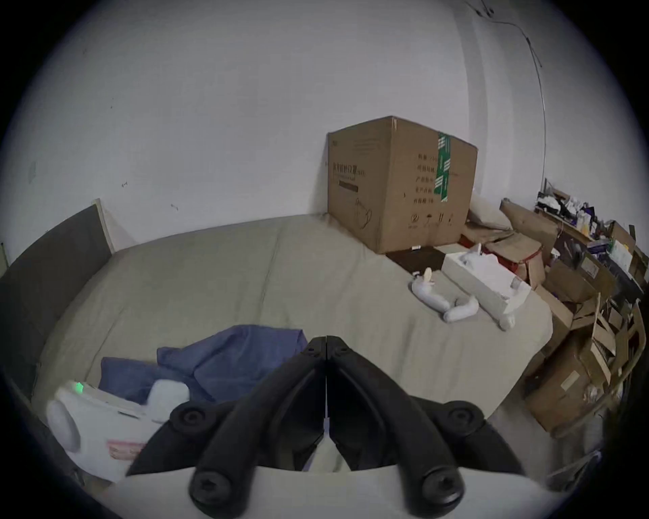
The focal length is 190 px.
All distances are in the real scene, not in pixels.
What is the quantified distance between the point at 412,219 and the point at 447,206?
211 millimetres

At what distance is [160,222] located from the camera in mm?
859

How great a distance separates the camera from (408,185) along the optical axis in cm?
60.4

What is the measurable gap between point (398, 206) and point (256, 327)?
23.06 inches

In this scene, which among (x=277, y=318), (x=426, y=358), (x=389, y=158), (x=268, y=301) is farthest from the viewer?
(x=389, y=158)

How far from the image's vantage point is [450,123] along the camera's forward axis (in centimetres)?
113.5

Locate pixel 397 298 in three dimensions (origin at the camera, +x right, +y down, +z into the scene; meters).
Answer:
(0.196, 0.103, 0.485)

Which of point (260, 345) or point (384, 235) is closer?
point (260, 345)

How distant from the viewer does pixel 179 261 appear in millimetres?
639

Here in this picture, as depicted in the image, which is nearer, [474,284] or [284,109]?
[474,284]

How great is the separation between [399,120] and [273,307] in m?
0.67

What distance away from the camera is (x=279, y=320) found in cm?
41.4

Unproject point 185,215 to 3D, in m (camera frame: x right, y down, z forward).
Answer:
(-0.810, -0.260, 0.911)

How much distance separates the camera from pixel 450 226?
771 mm

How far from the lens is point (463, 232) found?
0.84m

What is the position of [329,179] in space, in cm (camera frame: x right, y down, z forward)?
(2.9, -48.1, 108.1)

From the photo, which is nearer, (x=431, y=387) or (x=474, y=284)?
(x=431, y=387)

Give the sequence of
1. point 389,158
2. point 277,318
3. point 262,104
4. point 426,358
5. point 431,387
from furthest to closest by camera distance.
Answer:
point 262,104
point 389,158
point 277,318
point 426,358
point 431,387

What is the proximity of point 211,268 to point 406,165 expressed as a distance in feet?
2.49

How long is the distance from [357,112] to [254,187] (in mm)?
783

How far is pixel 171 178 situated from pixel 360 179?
1.01 m

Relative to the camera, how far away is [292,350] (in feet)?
1.10

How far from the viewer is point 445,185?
0.65m
